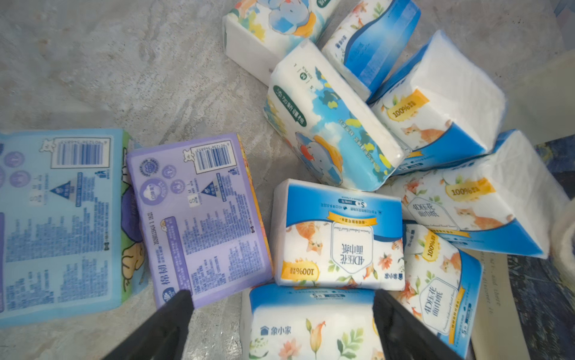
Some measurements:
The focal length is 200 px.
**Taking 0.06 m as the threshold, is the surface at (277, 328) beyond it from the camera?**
yes

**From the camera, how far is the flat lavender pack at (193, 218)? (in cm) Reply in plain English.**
The range from the camera to the flat lavender pack at (193, 218) is 17.3 cm.

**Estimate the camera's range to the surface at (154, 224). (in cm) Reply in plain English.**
The surface at (154, 224) appears at a camera distance of 16.6 cm.

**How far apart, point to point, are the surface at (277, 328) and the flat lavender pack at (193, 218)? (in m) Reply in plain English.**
The straight-line distance between the surface at (277, 328) and the flat lavender pack at (193, 218) is 0.105 m.

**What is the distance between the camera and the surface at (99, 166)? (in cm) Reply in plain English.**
Along the camera's viewing axis, the surface at (99, 166) is 16.2 cm out.

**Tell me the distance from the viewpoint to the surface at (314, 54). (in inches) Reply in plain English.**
Looking through the camera, the surface at (314, 54) is about 7.3 in away.

